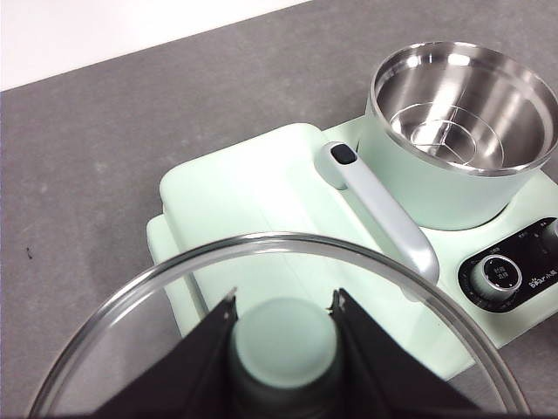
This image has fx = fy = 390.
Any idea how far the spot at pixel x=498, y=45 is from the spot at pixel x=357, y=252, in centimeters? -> Looks like 59 centimeters.
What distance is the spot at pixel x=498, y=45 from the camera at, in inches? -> Around 24 inches.
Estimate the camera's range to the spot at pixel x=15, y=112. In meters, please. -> It's 0.52 meters away.
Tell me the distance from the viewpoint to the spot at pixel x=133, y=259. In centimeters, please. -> Close to 40 centimeters.
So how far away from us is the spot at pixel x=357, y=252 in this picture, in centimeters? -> The spot at pixel x=357, y=252 sits about 18 centimeters away.
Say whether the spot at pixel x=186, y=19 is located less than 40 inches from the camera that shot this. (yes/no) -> yes
